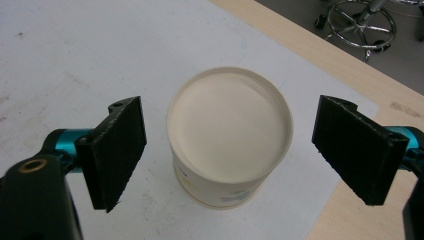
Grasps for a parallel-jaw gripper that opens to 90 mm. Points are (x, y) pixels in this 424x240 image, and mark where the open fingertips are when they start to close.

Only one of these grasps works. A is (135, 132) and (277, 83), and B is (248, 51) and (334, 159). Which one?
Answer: A

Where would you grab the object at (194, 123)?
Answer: [[159, 121], [295, 160]]

